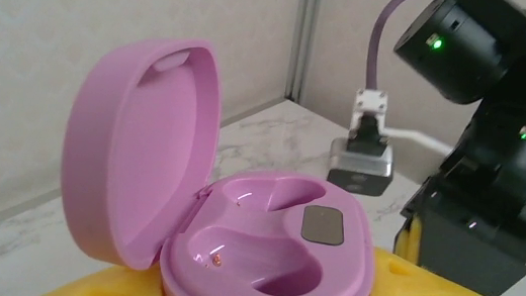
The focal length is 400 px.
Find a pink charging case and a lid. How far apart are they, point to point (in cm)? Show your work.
Pink charging case: at (264, 254), depth: about 7.5 cm
Lid: at (141, 137), depth: about 7.9 cm
Offset in the image plane: about 3.3 cm
Depth offset = 7.9 - 7.5 = 0.4 cm
Straight-line distance = sqrt(offset in the image plane^2 + depth offset^2) = sqrt(3.3^2 + 0.4^2) = 3.3 cm
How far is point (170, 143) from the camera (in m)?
0.093
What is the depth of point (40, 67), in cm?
49.5
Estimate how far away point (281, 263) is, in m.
0.074
